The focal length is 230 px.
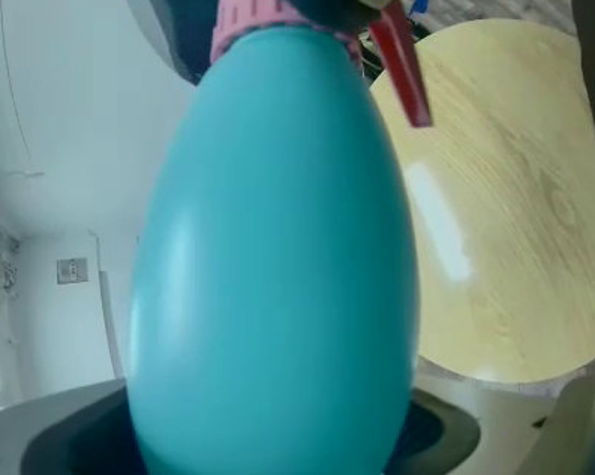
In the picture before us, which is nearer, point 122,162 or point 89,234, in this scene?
point 122,162

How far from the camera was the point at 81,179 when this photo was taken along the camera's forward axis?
7.397 ft

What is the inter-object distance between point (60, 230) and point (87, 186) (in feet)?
5.167

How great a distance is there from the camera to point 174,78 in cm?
180.5

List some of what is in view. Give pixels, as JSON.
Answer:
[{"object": "teal spray bottle", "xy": [276, 280]}, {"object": "pink collar", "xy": [257, 8]}]

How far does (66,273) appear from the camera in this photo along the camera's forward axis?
2935 millimetres

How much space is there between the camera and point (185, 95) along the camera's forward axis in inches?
80.16

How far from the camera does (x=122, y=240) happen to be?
3897 millimetres

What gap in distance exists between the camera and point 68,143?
1718 mm

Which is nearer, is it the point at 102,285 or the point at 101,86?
the point at 101,86

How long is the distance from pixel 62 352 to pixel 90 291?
129.3cm

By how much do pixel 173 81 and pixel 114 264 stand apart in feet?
12.417

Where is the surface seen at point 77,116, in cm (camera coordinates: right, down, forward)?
(-222.2, -134.9, 154.3)

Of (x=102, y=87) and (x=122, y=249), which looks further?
(x=122, y=249)

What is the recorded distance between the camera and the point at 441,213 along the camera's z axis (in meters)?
0.387

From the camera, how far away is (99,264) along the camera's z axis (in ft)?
11.388

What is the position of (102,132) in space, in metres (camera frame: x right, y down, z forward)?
(-2.161, -1.266, 1.892)

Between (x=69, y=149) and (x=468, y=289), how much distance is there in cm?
349.2
